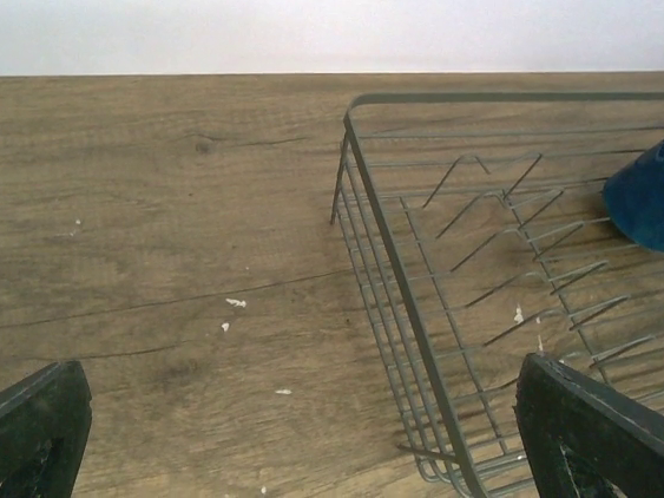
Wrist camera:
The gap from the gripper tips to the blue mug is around 431 millimeters.
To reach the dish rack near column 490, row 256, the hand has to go right.
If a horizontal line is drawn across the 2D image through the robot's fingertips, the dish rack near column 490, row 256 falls above it.
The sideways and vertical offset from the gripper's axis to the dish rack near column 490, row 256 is 167 millimeters to the right and 130 millimeters down.
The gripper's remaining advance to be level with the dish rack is 283 millimeters.
